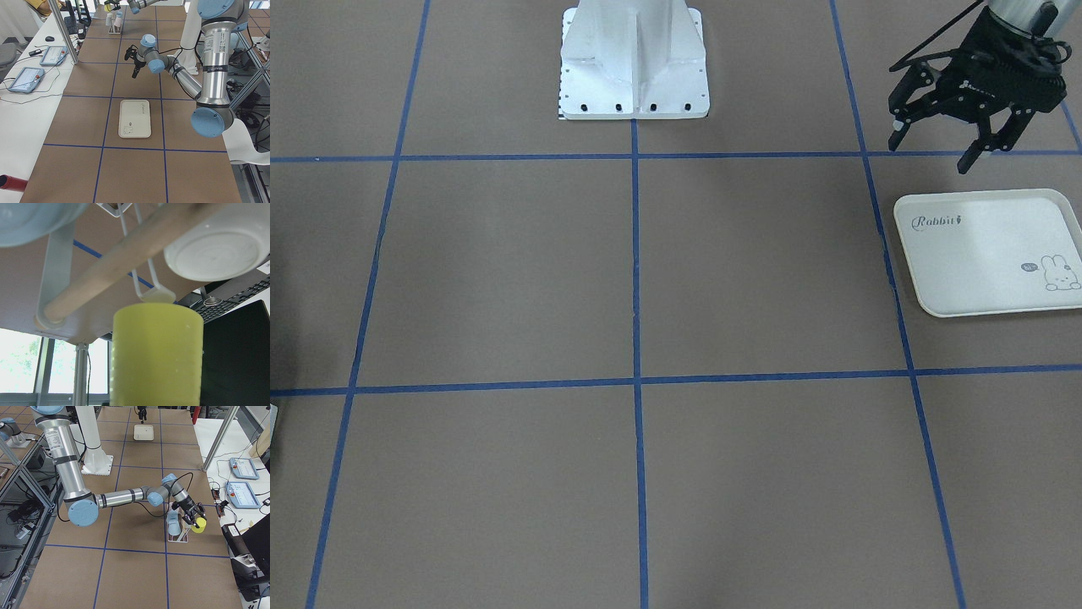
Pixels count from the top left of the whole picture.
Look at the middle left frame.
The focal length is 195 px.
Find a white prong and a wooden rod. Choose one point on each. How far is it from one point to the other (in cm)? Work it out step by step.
White prong: at (158, 294), depth ≈ 14.1 cm
Wooden rod: at (126, 267), depth ≈ 8.3 cm
Gap in the image plane ≈ 2.2 cm
Depth gap = 14.1 − 8.3 = 5.8 cm
Total distance = √(gap in the image plane² + depth gap²) = √(2.2² + 5.8²) = 6.2 cm
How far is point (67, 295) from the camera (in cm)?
10.6
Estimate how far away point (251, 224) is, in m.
0.088
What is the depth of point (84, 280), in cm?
9.6
